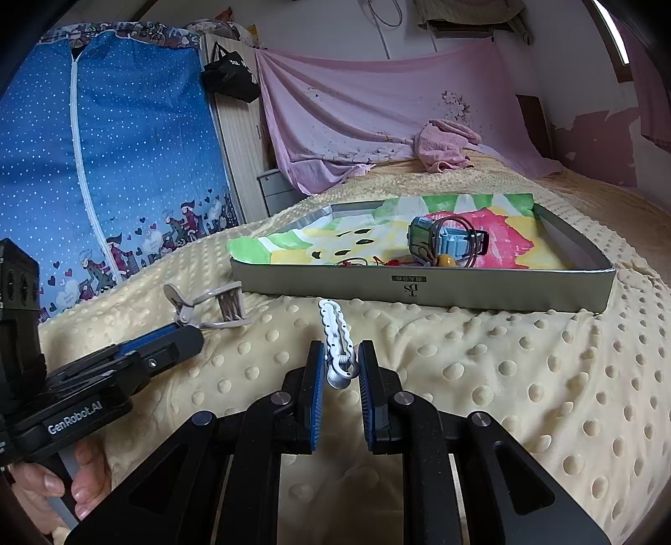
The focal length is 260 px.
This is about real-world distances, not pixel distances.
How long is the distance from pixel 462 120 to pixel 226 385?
1748 millimetres

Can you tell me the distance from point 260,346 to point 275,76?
1946 mm

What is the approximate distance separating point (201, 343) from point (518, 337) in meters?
0.19

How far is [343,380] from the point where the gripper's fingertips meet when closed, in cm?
2.2

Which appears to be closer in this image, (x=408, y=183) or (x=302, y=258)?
(x=302, y=258)

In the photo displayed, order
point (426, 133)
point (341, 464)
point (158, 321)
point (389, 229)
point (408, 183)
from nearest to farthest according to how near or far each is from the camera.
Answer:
point (341, 464) → point (158, 321) → point (389, 229) → point (408, 183) → point (426, 133)

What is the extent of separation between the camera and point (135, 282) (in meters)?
0.28

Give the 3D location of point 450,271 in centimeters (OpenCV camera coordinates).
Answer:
(7.2, -0.7, 15.2)

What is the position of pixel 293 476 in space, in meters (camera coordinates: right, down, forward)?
(-0.020, 0.086, 0.090)

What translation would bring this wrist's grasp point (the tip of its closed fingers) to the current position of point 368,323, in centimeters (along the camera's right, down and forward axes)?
(1.9, -1.0, 3.6)

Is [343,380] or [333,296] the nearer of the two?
[343,380]

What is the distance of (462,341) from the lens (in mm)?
136

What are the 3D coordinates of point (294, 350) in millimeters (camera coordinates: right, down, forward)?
(-28, 43, 159)

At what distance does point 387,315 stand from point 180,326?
0.14 meters

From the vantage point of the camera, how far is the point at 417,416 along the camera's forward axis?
0.07 m

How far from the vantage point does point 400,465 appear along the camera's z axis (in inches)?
3.42

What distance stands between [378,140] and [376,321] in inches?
55.14

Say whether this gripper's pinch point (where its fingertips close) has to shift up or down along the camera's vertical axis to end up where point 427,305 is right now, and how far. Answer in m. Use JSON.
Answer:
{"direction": "up", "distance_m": 0.020}

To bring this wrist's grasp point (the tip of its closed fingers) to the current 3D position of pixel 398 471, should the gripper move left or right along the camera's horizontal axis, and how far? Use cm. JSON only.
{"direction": "right", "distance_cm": 2.4}

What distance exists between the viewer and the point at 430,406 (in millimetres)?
73

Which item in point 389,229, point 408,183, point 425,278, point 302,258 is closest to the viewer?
point 425,278

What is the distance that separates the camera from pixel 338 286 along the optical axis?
19.5 cm

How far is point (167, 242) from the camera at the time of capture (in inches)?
31.83

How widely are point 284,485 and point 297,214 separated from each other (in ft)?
1.56

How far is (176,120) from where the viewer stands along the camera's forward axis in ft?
2.57

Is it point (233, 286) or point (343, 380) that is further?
point (233, 286)

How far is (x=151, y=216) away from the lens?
2.434 feet
